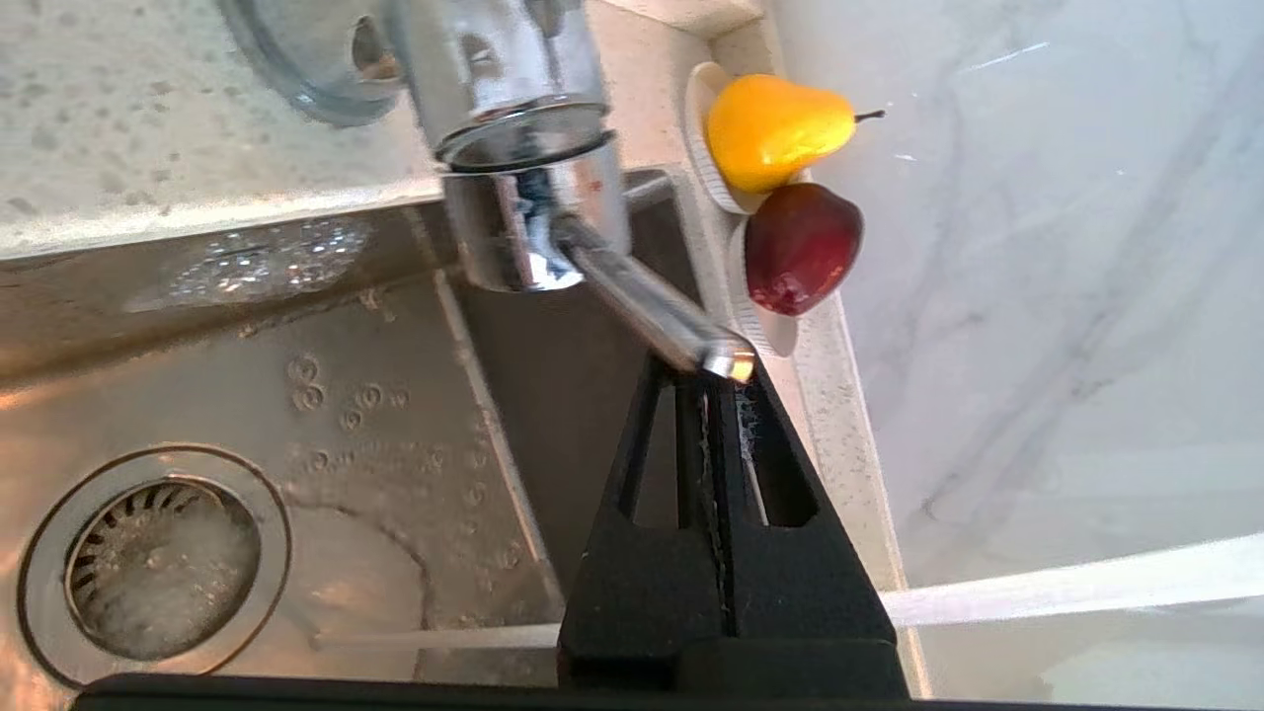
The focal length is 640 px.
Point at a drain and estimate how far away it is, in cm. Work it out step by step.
Pixel: (164, 556)
Edges: (102, 511), (223, 624)
Span in pixels = √((223 - 102)² + (624 - 511)²) = 166 px
Real span ≈ 8.1 cm
Distance = focal length · real span / span in pixels = 640 · 8.1 / 166 = 31.2 cm
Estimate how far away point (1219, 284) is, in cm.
39.5
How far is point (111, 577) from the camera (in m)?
0.301
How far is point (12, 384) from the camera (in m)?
0.275
